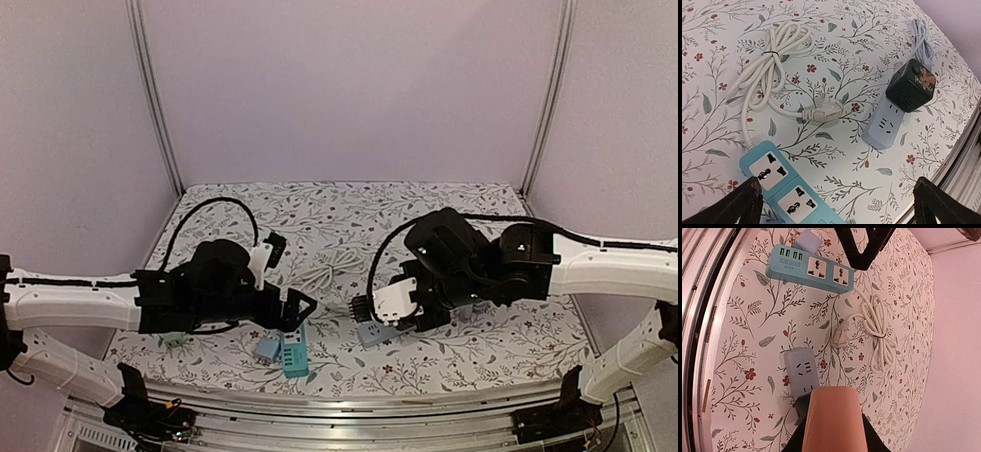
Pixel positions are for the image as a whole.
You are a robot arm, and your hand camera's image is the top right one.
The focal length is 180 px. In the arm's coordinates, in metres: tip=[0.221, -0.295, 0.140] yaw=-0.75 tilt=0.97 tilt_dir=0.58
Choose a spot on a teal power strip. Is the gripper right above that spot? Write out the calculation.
Teal power strip: pixel (783, 190)
Going straight down, the gripper lands at: (805, 187)
Error right in the picture ≈ -0.024 m
Error up in the picture ≈ -0.005 m
Picture right, in the arm's axes = (cos(yaw), sin(yaw)) = (cos(-0.75), sin(-0.75)) = (0.732, -0.682)
Picture up, in the arm's axes = (-sin(yaw), cos(yaw)) = (0.682, 0.732)
Move = error right × picture right + error up × picture up = -0.024 × (0.732, -0.682) + (-0.005) × (0.682, 0.732) = (-0.021, 0.013) m
New position = tip + move = (0.221, -0.295) + (-0.021, 0.013) = (0.200, -0.282) m
Distance to move = √((-0.021)² + 0.013²) = 0.025 m
Lined up (within 0.02 m)? 0.025 ≥ 0.02, so no
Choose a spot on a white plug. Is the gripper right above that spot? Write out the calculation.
White plug: pixel (824, 112)
Going straight down, the gripper lands at: (805, 187)
Error right in the picture ≈ 0.020 m
Error up in the picture ≈ 0.097 m
Picture right, in the arm's axes = (cos(yaw), sin(yaw)) = (cos(-0.75), sin(-0.75)) = (0.732, -0.682)
Picture up, in the arm's axes = (-sin(yaw), cos(yaw)) = (0.682, 0.732)
Move = error right × picture right + error up × picture up = 0.020 × (0.732, -0.682) + 0.097 × (0.682, 0.732) = (0.081, 0.057) m
New position = tip + move = (0.221, -0.295) + (0.081, 0.057) = (0.302, -0.238) m
Distance to move = √(0.081² + 0.057²) = 0.099 m
Lined up (within 0.02 m)? 0.099 ≥ 0.02, so no
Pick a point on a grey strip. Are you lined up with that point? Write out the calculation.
Grey strip: pixel (885, 126)
Going straight down, the gripper lands at: (805, 187)
Error right in the picture ≈ 0.113 m
Error up in the picture ≈ 0.087 m
Picture right, in the arm's axes = (cos(yaw), sin(yaw)) = (cos(-0.75), sin(-0.75)) = (0.732, -0.682)
Picture up, in the arm's axes = (-sin(yaw), cos(yaw)) = (0.682, 0.732)
Move = error right × picture right + error up × picture up = 0.113 × (0.732, -0.682) + 0.087 × (0.682, 0.732) = (0.142, -0.013) m
New position = tip + move = (0.221, -0.295) + (0.142, -0.013) = (0.363, -0.308) m
Distance to move = √(0.142² + (-0.013)²) = 0.143 m
Lined up (within 0.02 m)? 0.143 ≥ 0.02, so no
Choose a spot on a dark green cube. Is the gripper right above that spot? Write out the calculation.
Dark green cube: pixel (912, 85)
Going straight down, the gripper lands at: (805, 187)
Error right in the picture ≈ 0.129 m
Error up in the picture ≈ 0.130 m
Picture right, in the arm's axes = (cos(yaw), sin(yaw)) = (cos(-0.75), sin(-0.75)) = (0.732, -0.682)
Picture up, in the arm's axes = (-sin(yaw), cos(yaw)) = (0.682, 0.732)
Move = error right × picture right + error up × picture up = 0.129 × (0.732, -0.682) + 0.130 × (0.682, 0.732) = (0.183, 0.007) m
New position = tip + move = (0.221, -0.295) + (0.183, 0.007) = (0.404, -0.288) m
Distance to move = √(0.183² + 0.007²) = 0.183 m
Lined up (within 0.02 m)? 0.183 ≥ 0.02, so no
